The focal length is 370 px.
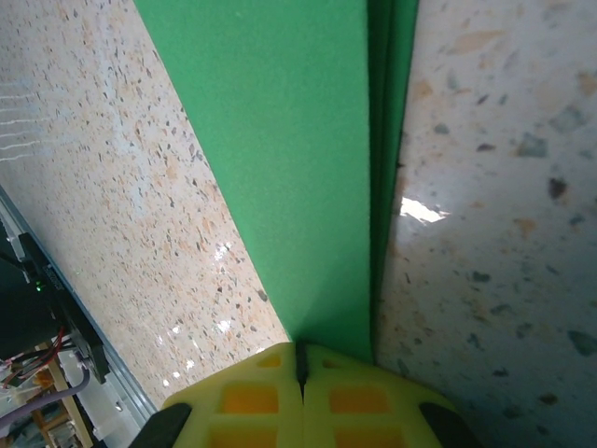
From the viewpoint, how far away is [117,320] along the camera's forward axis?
24.7 cm

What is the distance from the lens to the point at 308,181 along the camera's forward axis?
2.70 inches

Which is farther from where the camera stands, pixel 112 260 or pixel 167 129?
pixel 112 260

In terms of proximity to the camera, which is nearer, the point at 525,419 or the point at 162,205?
the point at 525,419

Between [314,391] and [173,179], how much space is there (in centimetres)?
7.7

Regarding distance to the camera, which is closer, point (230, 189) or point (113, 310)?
point (230, 189)

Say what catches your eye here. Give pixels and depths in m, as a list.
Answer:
- narrowing paper plane [298, 160]: 0.068 m

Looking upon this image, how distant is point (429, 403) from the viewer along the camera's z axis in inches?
2.43

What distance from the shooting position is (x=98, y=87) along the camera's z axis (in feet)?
0.425

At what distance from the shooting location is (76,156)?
179 mm

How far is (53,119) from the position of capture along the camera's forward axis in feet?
0.609

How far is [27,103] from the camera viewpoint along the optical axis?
0.692 ft

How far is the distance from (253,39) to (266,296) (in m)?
0.062

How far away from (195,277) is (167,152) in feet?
0.145

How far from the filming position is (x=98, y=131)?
5.69 inches

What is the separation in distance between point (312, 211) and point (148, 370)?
210mm

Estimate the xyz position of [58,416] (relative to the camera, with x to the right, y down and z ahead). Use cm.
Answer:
(-118.5, 92.7, 177.2)

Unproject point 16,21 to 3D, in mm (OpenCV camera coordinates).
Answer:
(-133, -97, 170)
